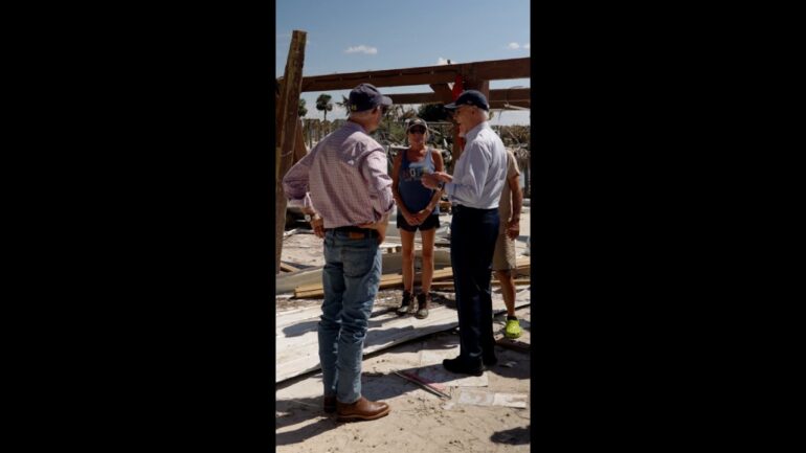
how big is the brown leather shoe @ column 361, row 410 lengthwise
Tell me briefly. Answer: Maybe 0.29 metres.
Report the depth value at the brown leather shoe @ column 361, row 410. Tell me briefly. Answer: Approximately 4.86 metres.
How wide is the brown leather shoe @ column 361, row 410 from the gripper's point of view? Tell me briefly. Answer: 0.13 metres, roughly.
